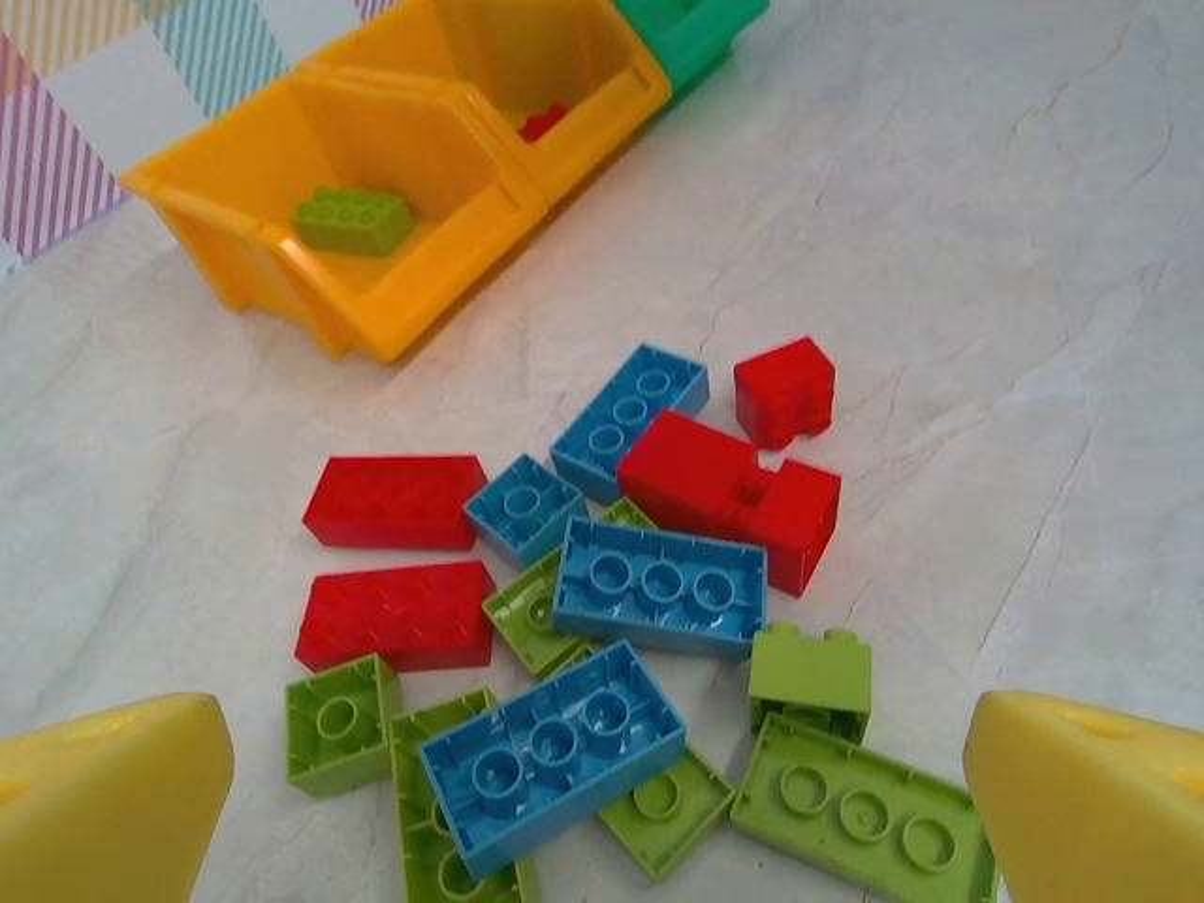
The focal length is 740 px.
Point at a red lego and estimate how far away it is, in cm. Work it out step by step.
Position in the image: (373, 503)
Edges: (395, 458), (395, 548)
Apparent size = 548 - 458 = 90 px
Physical size ≈ 3.5 cm
Distance from the camera = focal length * physical size / apparent size = 740 * 3.5 / 90 = 28.8 cm
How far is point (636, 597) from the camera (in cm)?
22.9
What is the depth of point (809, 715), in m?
0.208
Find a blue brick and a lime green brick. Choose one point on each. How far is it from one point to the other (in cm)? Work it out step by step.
Blue brick: pixel (550, 757), depth ≈ 19.8 cm
Lime green brick: pixel (809, 678), depth ≈ 19.8 cm
Gap across the image ≈ 7.3 cm
Depth gap = 19.8 - 19.8 = 0.0 cm
Distance = sqrt(gap across the image^2 + depth gap^2) = sqrt(7.3^2 + 0.0^2) = 7.3 cm
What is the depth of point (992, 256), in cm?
32.8
